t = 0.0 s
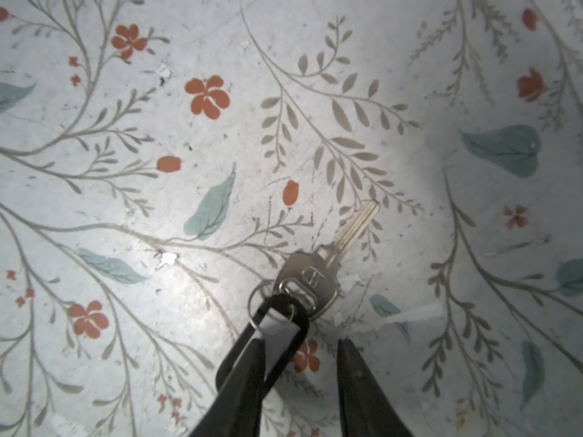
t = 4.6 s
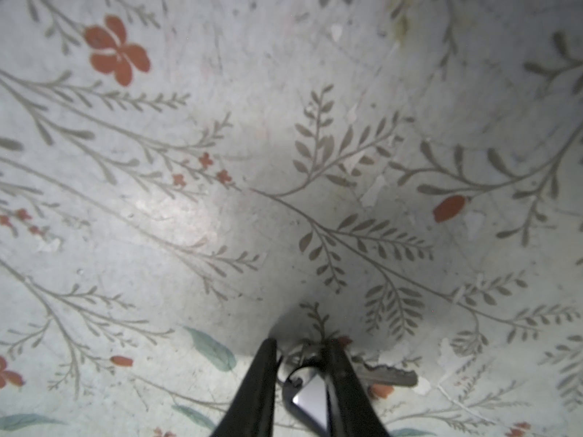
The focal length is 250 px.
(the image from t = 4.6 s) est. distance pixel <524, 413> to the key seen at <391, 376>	7.5 cm
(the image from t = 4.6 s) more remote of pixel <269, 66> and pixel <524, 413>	pixel <524, 413>
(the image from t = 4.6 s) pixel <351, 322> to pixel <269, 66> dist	8.6 cm
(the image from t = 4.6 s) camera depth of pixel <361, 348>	9.9 cm
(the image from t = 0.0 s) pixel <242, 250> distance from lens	10.0 cm
